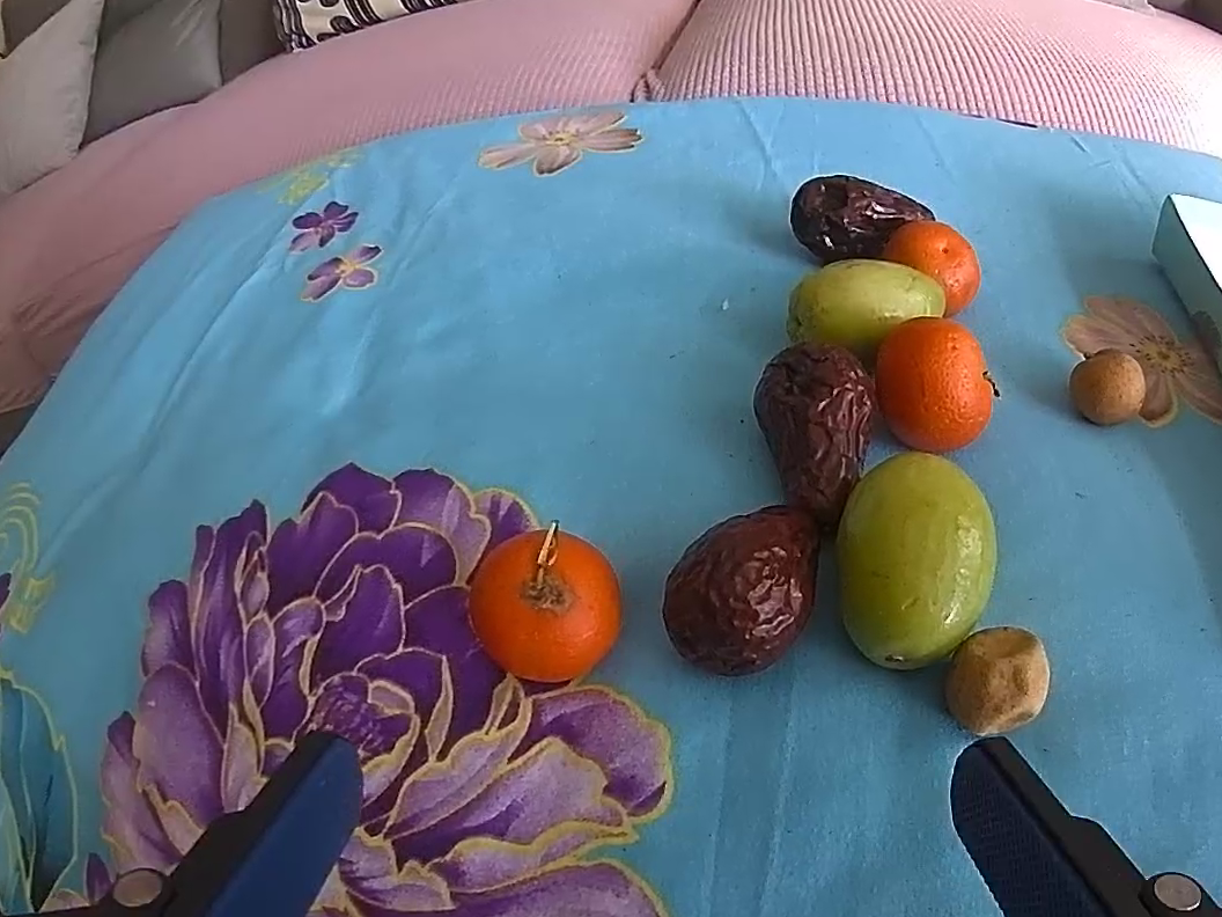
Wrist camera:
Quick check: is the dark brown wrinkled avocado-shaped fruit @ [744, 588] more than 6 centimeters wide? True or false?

false

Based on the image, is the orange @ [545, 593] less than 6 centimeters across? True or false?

true

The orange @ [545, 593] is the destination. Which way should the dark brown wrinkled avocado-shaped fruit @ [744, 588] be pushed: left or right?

left

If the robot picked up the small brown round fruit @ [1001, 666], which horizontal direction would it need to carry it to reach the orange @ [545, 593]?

left

